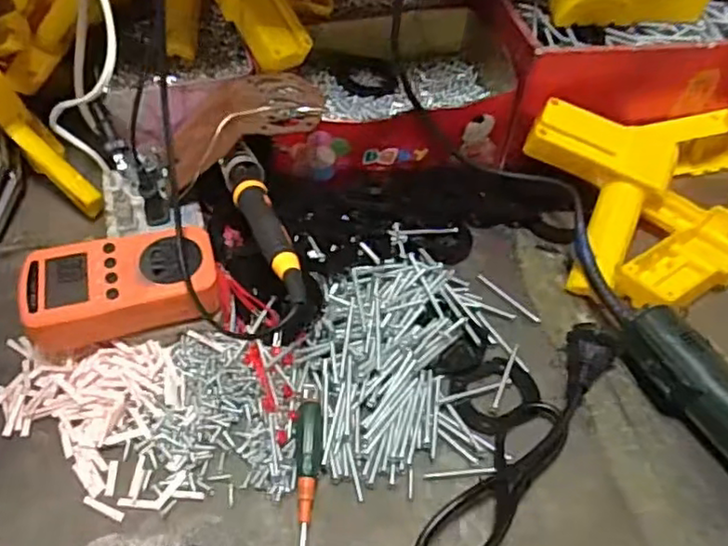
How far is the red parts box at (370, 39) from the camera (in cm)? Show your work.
Opposite edges: (273, 138), (511, 121)
Real size ≈ 21.0 cm
Size in pixels = sqrt((511 - 273)^2 + (138 - 121)^2) = 239 px
Focal length ≈ 650 px
Depth = focal length * real size / size in pixels = 650 * 21.0 / 239 = 57.1 cm
